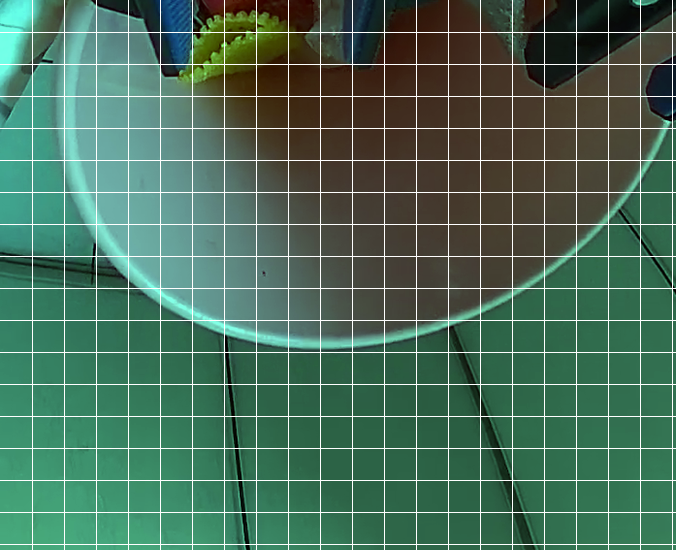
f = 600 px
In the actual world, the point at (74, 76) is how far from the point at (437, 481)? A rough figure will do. Straight line: 74 centimetres.
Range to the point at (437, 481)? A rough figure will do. I'd estimate 77 centimetres.
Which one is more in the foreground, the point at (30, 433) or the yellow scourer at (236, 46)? That's the yellow scourer at (236, 46).
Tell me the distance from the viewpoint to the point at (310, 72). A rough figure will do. Close to 36 centimetres.
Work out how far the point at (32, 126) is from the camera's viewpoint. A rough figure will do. 66 centimetres or so.
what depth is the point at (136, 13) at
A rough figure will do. It's 9 centimetres away.
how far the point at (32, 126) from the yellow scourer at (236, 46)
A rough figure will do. Around 49 centimetres, point to point.
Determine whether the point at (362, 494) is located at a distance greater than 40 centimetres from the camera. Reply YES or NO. YES
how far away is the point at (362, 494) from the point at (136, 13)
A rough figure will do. Best guess: 70 centimetres.
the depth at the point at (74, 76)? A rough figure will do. Looks like 14 centimetres.
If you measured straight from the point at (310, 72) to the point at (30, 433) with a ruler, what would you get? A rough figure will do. My estimate is 52 centimetres.
